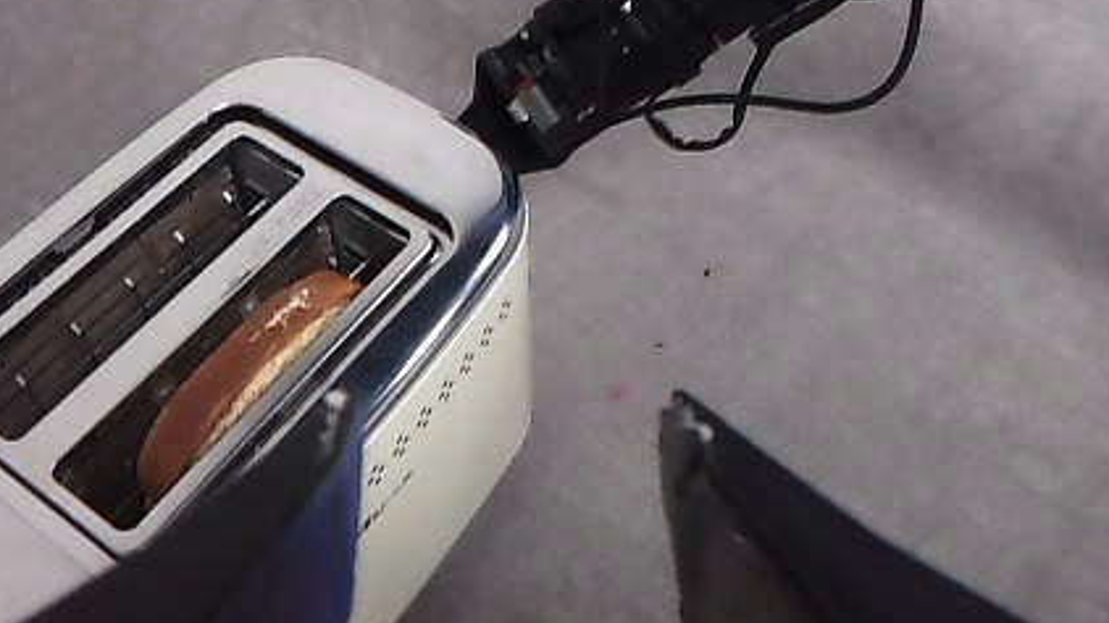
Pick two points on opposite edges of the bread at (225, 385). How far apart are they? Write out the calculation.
True span ≈ 9.8 cm
Edge pixels: (138, 472), (337, 274)
Span in the image = sqrt((337 - 138)^2 + (472 - 274)^2) = 281 px
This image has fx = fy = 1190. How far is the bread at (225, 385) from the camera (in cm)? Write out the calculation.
Depth = focal length * true span / span in the image = 1190 * 9.8 / 281 = 41.5 cm
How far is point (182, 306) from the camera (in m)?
0.423
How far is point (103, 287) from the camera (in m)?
0.450
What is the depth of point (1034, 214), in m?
0.663
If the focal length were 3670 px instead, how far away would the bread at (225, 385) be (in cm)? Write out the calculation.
Depth = focal length * true span / span in the image = 3670 * 9.8 / 281 = 128.0 cm
